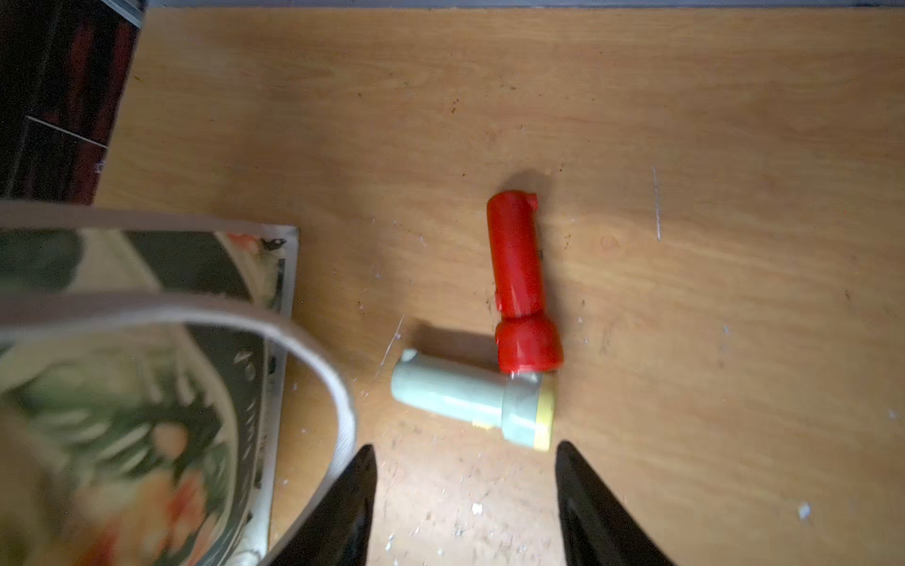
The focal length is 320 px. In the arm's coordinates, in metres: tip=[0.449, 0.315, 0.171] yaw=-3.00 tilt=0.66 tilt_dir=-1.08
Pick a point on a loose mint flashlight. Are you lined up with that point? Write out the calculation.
Loose mint flashlight: at (460, 397)
Going straight down, the gripper lands at: (501, 391)
Offset right in the image: about -0.029 m
Offset up in the image: about -0.005 m
Image right, in the arm's axes = (cos(yaw), sin(yaw)) = (cos(-3.00), sin(-3.00)) = (-0.990, -0.141)
Image up, in the arm's axes = (-sin(yaw), cos(yaw)) = (0.141, -0.990)
Move = offset right * image right + offset up * image up = -0.029 * (-0.990, -0.141) + (-0.005) * (0.141, -0.990) = (0.028, 0.009) m
Goal = tip + move = (0.449, 0.315) + (0.028, 0.009) = (0.477, 0.324) m
Length of the move = sqrt(0.028^2 + 0.009^2) = 0.029 m
Lined up (within 0.02 m)? 0.029 >= 0.02, so no
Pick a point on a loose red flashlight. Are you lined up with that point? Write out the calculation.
Loose red flashlight: at (519, 275)
Going straight down, the gripper lands at: (501, 391)
Offset right in the image: about 0.013 m
Offset up in the image: about 0.073 m
Image right, in the arm's axes = (cos(yaw), sin(yaw)) = (cos(-3.00), sin(-3.00)) = (-0.990, -0.141)
Image up, in the arm's axes = (-sin(yaw), cos(yaw)) = (0.141, -0.990)
Move = offset right * image right + offset up * image up = 0.013 * (-0.990, -0.141) + 0.073 * (0.141, -0.990) = (-0.003, -0.074) m
Goal = tip + move = (0.449, 0.315) + (-0.003, -0.074) = (0.446, 0.241) m
Length of the move = sqrt((-0.003)^2 + (-0.074)^2) = 0.074 m
Lined up (within 0.02 m)? 0.074 >= 0.02, so no
